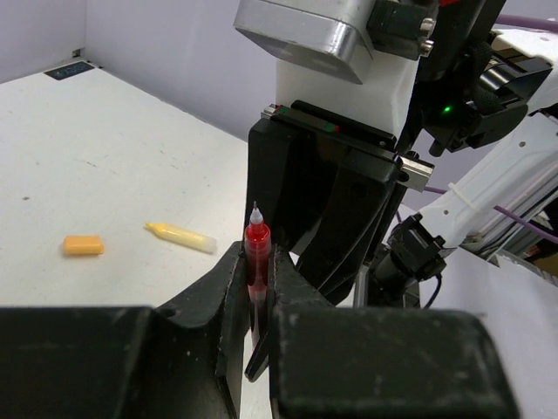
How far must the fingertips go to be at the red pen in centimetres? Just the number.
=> 3.0
